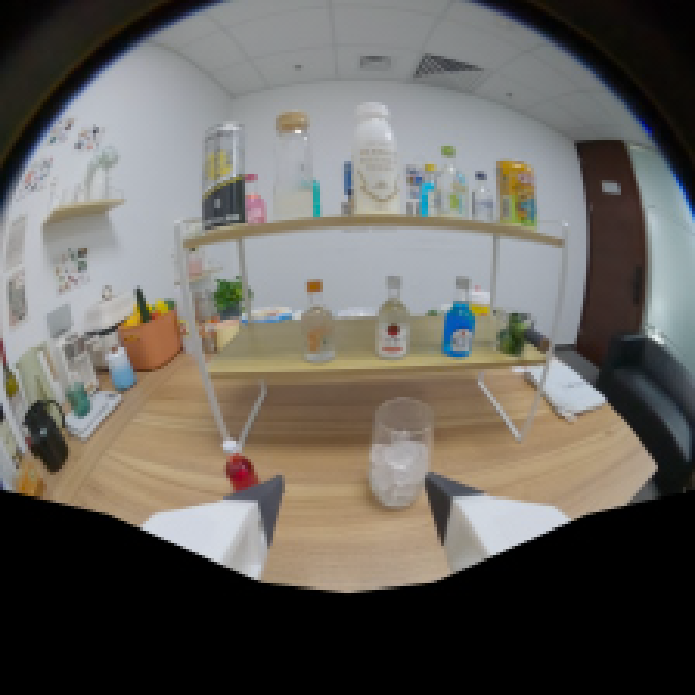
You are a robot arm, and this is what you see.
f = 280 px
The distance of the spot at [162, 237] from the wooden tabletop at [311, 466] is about 54 inches.
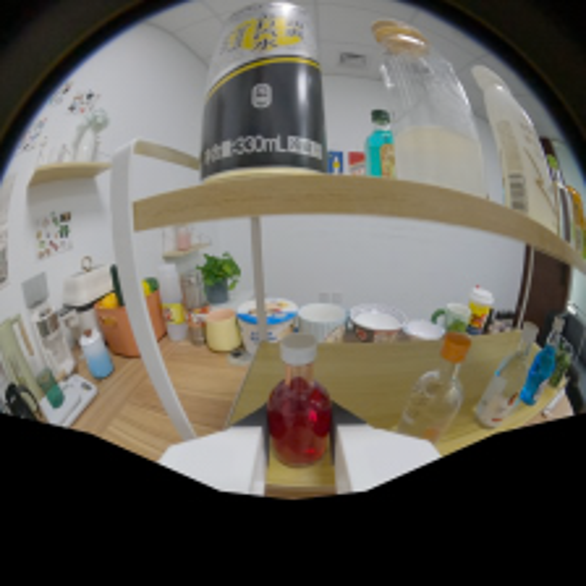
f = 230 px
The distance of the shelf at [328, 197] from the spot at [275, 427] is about 5 inches.
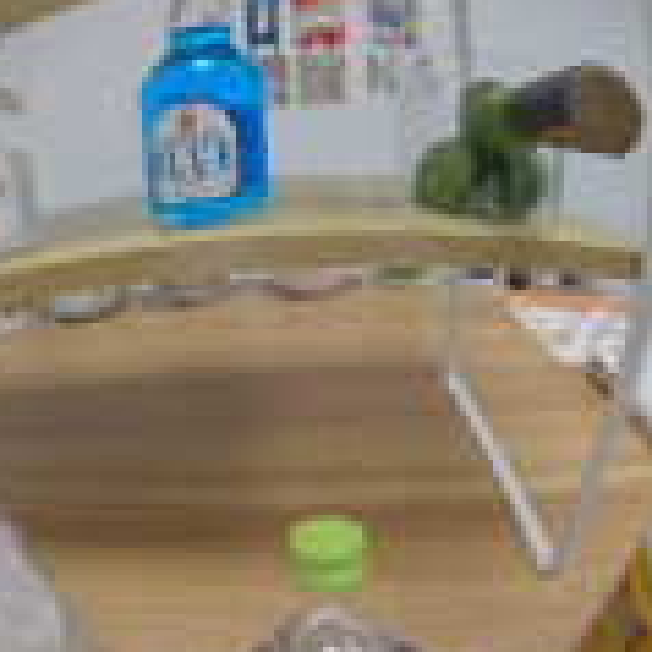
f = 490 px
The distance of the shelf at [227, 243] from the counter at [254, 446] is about 8 inches.
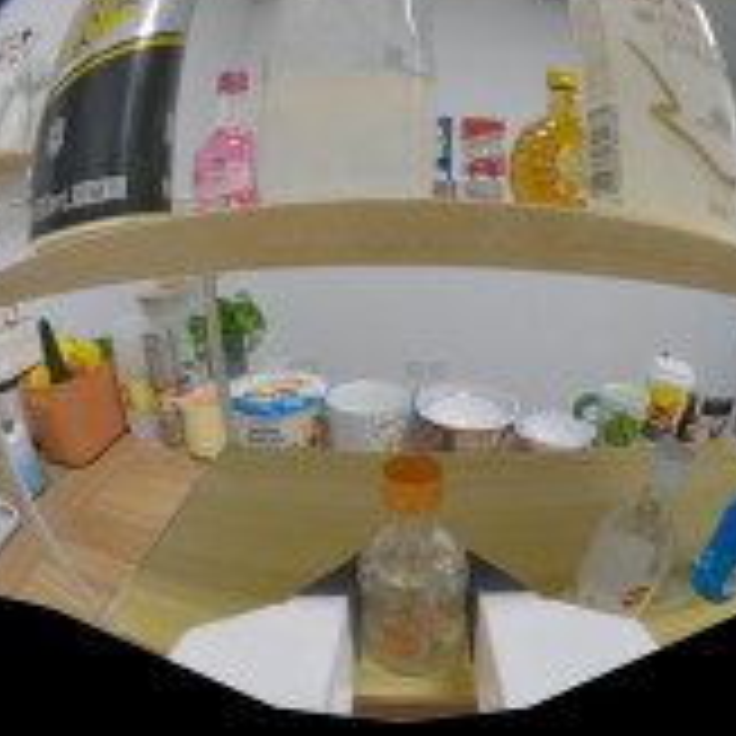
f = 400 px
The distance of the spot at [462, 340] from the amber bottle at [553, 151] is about 71 inches.
